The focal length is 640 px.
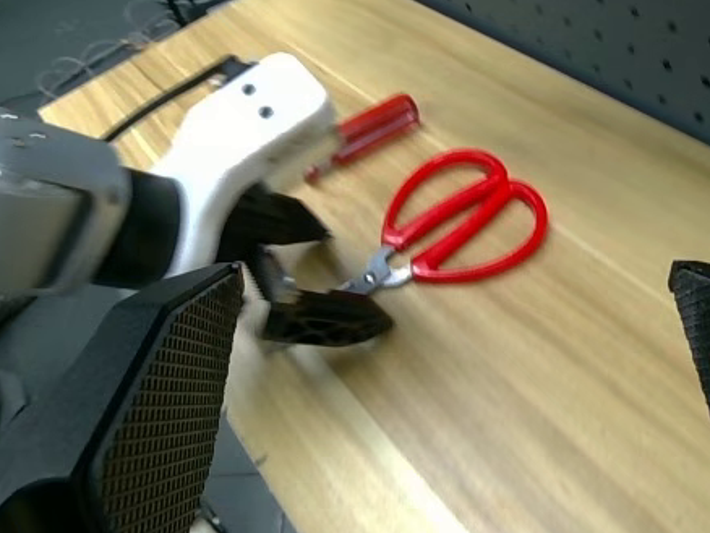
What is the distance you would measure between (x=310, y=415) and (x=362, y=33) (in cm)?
32.2

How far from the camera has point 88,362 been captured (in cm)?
7.2

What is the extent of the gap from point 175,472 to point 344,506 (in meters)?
0.217

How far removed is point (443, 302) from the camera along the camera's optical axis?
1.079 feet

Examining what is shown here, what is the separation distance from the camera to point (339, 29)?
0.515 m

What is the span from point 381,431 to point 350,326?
0.051 meters

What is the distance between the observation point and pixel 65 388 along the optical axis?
0.069m

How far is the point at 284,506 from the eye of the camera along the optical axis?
0.944ft

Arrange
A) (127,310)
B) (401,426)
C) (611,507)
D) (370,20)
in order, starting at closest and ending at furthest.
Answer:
(127,310), (611,507), (401,426), (370,20)

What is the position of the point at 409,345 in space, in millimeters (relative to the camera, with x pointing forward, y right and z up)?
(319, 27, -39)

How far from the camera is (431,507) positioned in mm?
269

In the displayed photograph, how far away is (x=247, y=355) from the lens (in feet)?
1.119

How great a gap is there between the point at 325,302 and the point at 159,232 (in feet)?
0.275

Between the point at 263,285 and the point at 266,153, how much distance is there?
0.214 feet

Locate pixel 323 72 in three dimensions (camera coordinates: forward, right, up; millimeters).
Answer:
(485, -24, 149)

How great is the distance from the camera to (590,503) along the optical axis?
252 millimetres

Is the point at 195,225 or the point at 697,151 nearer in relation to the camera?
the point at 195,225

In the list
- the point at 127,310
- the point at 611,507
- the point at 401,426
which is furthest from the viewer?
the point at 401,426

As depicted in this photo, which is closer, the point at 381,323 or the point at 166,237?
the point at 166,237

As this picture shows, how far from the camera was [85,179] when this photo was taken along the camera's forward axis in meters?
0.235

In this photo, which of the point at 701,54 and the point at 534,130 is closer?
the point at 701,54

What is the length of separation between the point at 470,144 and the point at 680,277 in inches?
12.03

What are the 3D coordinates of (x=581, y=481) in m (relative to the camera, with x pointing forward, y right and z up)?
(0.258, 0.091, -0.086)
